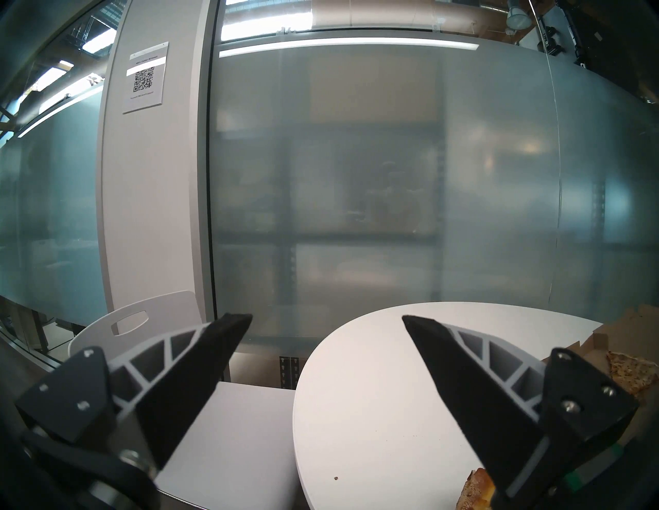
> What's the depth of point x=149, y=91 in this frame? (Unit: centimeters) Answer in JSON.
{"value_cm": 84.4}
> What is the distance between the camera and point x=540, y=375? (Unit: centimeters) Answer in JSON.
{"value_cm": 5.8}
> Point x=191, y=416 is how far from the camera? (Unit: centimeters) Answer in JSON.
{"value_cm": 7.3}
> Give me the range from the camera to point x=373, y=369. (Unit: centimeters) Answer in JSON.
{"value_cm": 46.8}
> Any idea how far point x=373, y=369 is from point x=540, y=375? (Unit: centimeters) Answer in JSON.
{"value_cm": 45.2}
